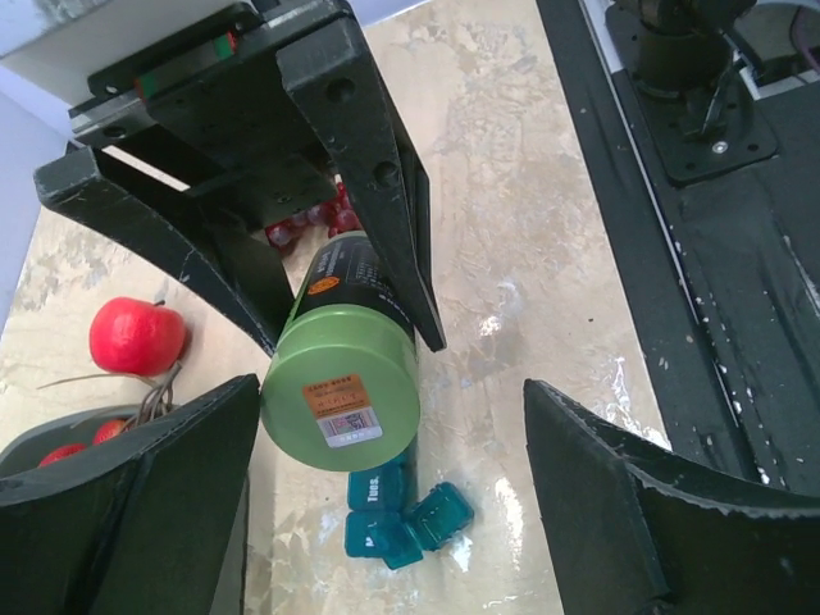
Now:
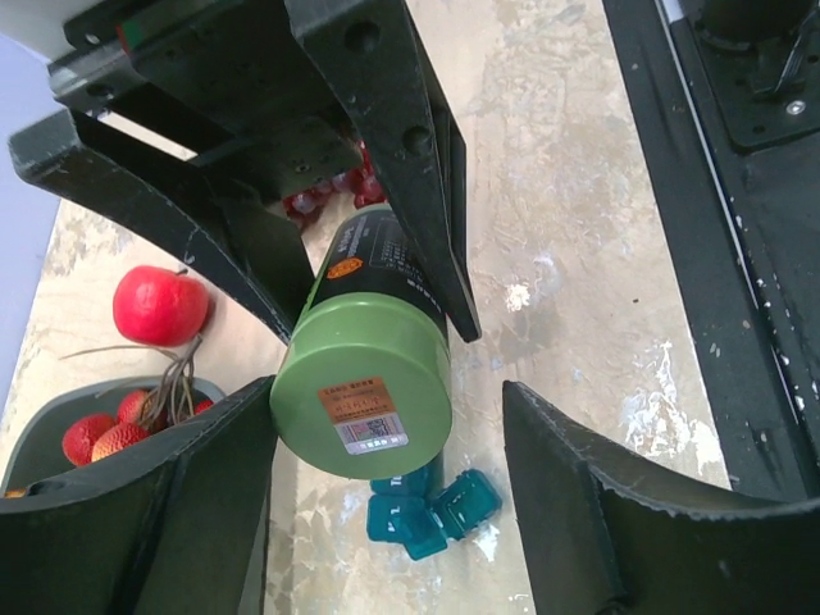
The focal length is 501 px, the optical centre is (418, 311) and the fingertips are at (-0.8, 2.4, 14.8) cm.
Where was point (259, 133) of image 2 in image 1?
[248, 168]
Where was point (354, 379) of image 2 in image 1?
[335, 376]
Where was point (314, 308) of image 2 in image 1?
[297, 318]
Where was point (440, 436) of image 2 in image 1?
[410, 428]
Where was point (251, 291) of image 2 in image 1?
[239, 307]
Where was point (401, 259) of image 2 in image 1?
[373, 277]
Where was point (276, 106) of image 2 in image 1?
[266, 146]
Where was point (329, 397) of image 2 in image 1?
[312, 394]
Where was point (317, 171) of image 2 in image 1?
[296, 201]
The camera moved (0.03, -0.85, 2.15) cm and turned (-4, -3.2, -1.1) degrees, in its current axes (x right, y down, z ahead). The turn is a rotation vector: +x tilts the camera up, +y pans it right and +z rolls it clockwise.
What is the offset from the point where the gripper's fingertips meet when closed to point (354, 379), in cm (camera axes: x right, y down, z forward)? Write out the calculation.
Same point in image 1: (335, 376)
Lens distortion: small
Corrected for the turn = (335, 376) rotated by (4, 3.2, 1.1) degrees = (363, 339)
Disparity in y = 339 - 379 = -40 px
Pixels from centre = 339 - 311 = 28 px
Depth = (focal length × move down - pixels from centre × move ahead) / disparity = (501 × (-0.85) - 28 × 2.15) / (-40) = (-425.85 - 60.2) / (-40) = -486.05 / (-40) = 12.2 cm
Right of the camera = (x - centre x) × depth / focal length = (354 - 418) × 12.2 / 501 = -1.6 cm
Down from the camera = (y - centre y) × depth / focal length = (379 - 311) × 12.2 / 501 = 1.7 cm
From the fingertips = (right, down, depth) - fingertips = (-1.6, 1.7, 12.2) - (-0.8, 2.4, 14.8) = (-0.8, -0.7, -2.6) cm
Between the fingers? no
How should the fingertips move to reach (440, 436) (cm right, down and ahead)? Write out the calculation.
Same point in image 1: (410, 428)
Lens distortion: small
Corrected for the turn = (410, 428) rotated by (4, 3.2, 1.1) degrees = (436, 392)
Disparity in y = 392 - 436 = -44 px
Pixels from centre = 392 - 311 = 81 px
Depth = (focal length × move down - pixels from centre × move ahead) / disparity = (501 × (-0.85) - 81 × 2.15) / (-44) = (-425.85 - 174.15) / (-44) = -600 / (-44) = 13.6 cm
Right of the camera = (x - centre x) × depth / focal length = (440 - 418) × 13.6 / 501 = 0.6 cm
Down from the camera = (y - centre y) × depth / focal length = (436 - 311) × 13.6 / 501 = 3.4 cm
From the fingertips = (right, down, depth) - fingertips = (0.6, 3.4, 13.6) - (-0.8, 2.4, 14.8) = (1.4, 1.0, -1.2) cm
Between the fingers? yes
